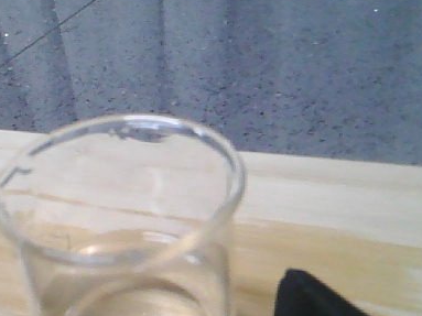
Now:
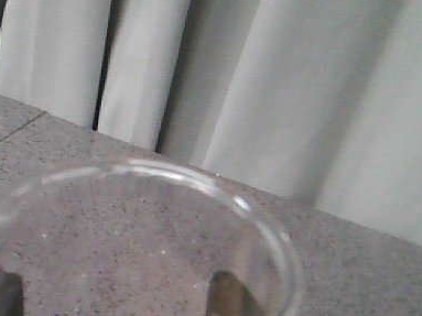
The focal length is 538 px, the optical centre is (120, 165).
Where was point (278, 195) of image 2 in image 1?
out of view
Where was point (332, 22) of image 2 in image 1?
out of view
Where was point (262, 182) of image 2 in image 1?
out of view
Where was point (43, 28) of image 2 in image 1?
out of view
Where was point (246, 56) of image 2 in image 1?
out of view
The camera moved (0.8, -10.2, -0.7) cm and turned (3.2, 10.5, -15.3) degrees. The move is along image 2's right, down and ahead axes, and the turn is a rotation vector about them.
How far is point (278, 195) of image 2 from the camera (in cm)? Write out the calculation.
Same point in image 1: out of view, so can't triangulate
Estimated depth ≈ 50.9 cm
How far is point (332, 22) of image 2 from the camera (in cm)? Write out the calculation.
Same point in image 1: out of view, so can't triangulate
Estimated depth ≈ 43.6 cm
